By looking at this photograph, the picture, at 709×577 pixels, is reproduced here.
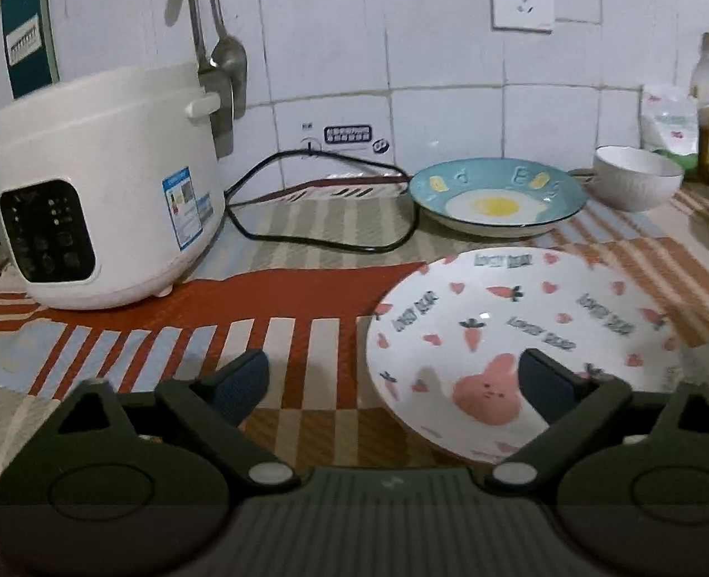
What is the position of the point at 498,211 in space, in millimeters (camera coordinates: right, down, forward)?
(154, -82, 425)

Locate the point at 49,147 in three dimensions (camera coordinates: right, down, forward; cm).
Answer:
(-23.7, -10.0, 24.2)

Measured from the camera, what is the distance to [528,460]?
63 millimetres

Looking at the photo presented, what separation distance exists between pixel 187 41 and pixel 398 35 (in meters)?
0.27

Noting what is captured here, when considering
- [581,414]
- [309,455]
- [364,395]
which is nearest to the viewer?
[581,414]

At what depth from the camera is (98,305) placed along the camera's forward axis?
0.32 m

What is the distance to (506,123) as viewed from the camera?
496 mm

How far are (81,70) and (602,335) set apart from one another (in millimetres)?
692

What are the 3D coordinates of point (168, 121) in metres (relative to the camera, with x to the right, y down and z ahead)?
(-0.164, -0.139, 0.314)

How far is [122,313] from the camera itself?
34.7 cm

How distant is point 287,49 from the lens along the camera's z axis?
17.67 inches

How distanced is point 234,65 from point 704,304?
1.874ft

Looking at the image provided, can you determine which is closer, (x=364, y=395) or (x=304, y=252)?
(x=364, y=395)

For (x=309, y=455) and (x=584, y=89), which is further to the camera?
(x=584, y=89)

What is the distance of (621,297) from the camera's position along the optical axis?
25.3cm

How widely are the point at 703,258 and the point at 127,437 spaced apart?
0.46 metres

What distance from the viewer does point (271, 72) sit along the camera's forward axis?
1.524ft

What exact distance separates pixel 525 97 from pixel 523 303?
0.33 m

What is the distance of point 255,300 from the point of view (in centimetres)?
34.5

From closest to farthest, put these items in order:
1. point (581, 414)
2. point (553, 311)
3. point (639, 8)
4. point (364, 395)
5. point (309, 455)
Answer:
point (581, 414) → point (309, 455) → point (364, 395) → point (553, 311) → point (639, 8)

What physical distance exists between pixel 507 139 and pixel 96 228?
49.5cm

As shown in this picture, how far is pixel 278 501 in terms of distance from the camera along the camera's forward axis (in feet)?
0.19

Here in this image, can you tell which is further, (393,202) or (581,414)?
(393,202)
